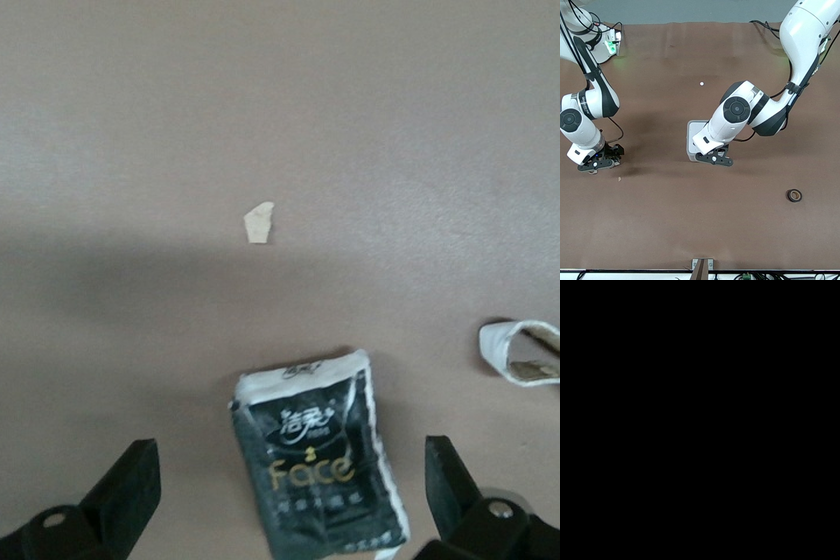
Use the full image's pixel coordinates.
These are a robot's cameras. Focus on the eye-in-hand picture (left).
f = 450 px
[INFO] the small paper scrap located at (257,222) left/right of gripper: Left
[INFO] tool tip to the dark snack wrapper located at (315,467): 11 mm
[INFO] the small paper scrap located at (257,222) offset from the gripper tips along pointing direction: 34 mm
